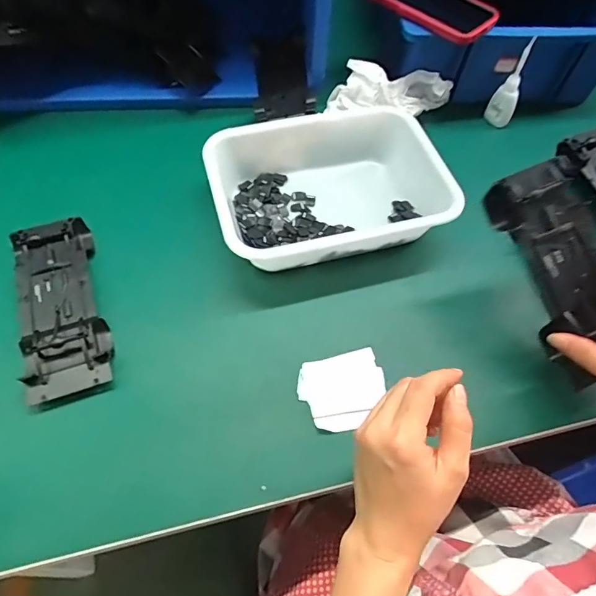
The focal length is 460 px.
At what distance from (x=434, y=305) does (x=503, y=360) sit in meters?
0.086

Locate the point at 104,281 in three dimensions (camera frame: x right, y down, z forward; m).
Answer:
(-0.200, -0.017, 0.475)

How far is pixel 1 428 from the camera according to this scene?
40.2cm

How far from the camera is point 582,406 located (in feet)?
1.385

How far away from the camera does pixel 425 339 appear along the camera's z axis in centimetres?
47.0

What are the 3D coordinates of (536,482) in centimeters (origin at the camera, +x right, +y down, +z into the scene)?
(25.8, 19.9, 49.8)

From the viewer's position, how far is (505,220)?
406 millimetres

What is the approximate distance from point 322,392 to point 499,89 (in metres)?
0.488

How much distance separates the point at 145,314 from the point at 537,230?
372mm

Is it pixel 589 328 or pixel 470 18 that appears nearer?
pixel 589 328

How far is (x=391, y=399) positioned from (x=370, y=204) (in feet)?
0.993

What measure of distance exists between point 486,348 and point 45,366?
1.377 ft

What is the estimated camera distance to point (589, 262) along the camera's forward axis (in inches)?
15.88

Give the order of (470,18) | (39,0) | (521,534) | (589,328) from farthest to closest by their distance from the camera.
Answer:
(470,18) → (39,0) → (589,328) → (521,534)

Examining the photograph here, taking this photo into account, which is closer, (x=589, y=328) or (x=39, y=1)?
(x=589, y=328)

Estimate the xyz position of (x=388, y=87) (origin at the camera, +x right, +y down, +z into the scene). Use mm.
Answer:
(112, -263, 572)

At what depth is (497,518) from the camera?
1.524 ft

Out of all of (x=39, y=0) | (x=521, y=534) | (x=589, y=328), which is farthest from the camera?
(x=39, y=0)

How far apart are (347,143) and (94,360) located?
36.2cm

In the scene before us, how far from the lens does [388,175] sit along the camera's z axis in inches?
21.58

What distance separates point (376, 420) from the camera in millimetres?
311

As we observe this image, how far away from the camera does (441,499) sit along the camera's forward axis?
29.3 cm

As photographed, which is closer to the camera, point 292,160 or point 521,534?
point 521,534
